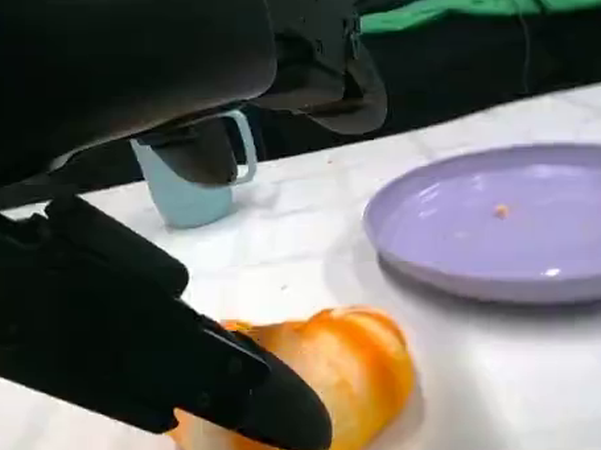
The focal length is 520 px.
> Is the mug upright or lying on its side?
The mug is standing upright.
> Estimate the distance between the camera and the surface at (425, 350). No need to be exact.
25 centimetres.
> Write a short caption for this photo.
A black robot gripper reaches for an orange and cream object on a white table.
> Give the depth of the bread seen at (332, 388) relative to the camera. No need to be exact.
18 centimetres.
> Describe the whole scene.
A black gripper is in the foreground, with its fingers close to a shiny orange and cream item that looks like bread. A purple plate and a light blue mug sit on a white surface behind it. The background is mostly dark, with a strip of green at the top.
> From the camera, how far is the surface at (476, 327)? No need to be exact.
25 centimetres.
> I want to know how far the plate seen at (543, 238) is from the camera. No need to be exact.
32 centimetres.
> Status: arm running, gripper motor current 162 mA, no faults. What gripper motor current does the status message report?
The reported gripper motor current is 162 mA.
